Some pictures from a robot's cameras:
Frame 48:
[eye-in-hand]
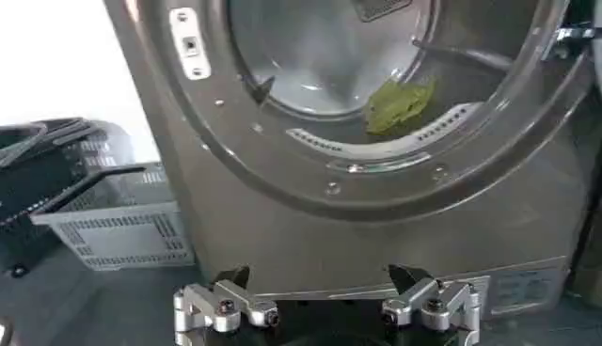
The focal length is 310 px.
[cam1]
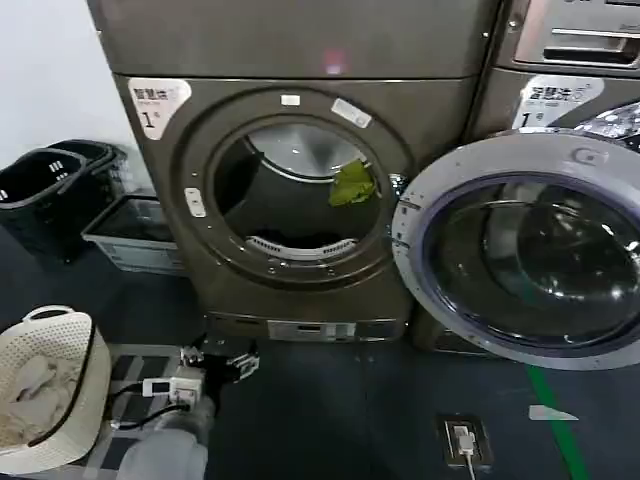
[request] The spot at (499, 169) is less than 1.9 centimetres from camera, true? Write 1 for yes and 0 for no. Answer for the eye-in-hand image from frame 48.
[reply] 0
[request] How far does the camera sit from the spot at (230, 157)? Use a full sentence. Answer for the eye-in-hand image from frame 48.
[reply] The spot at (230, 157) has a depth from the camera of 3.6 centimetres.
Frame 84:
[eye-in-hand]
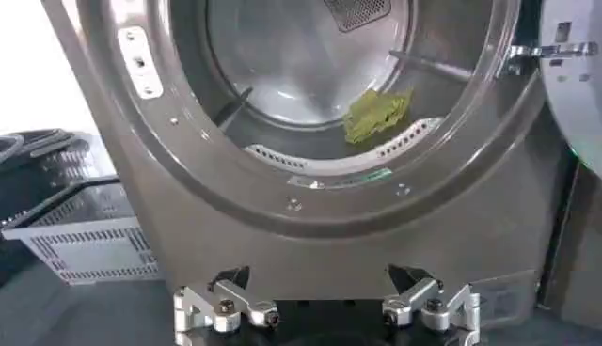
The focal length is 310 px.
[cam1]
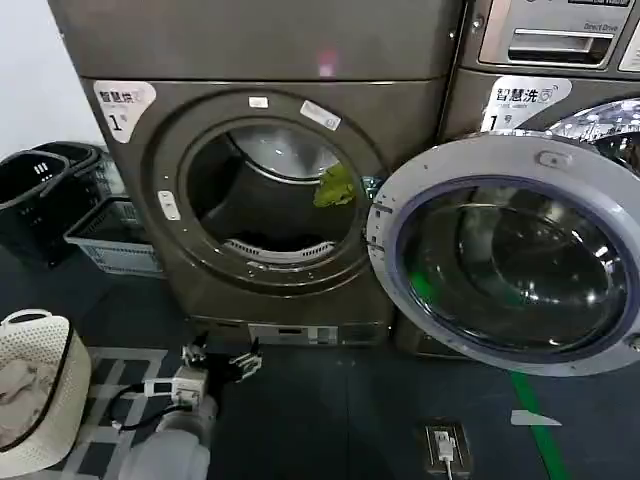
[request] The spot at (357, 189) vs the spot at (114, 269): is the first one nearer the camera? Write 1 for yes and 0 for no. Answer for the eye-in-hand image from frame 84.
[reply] 1
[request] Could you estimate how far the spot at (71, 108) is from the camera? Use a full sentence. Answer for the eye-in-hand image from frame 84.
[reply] The camera's distance to the spot at (71, 108) comes out to 9.1 centimetres.
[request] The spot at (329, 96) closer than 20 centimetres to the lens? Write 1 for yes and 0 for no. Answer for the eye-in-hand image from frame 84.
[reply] 1
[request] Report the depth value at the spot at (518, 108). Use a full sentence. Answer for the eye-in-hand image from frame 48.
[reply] Relative to the camera, the spot at (518, 108) sits at a depth of 3.7 centimetres.
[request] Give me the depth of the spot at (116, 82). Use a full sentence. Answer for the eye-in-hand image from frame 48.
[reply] The spot at (116, 82) appears at a camera distance of 9.0 centimetres.
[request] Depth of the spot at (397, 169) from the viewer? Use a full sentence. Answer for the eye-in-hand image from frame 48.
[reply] The z-distance from the camera to the spot at (397, 169) is 4.0 centimetres.
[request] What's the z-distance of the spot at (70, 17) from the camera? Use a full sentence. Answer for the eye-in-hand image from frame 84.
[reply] Measured from the camera, the spot at (70, 17) is 2.9 centimetres away.
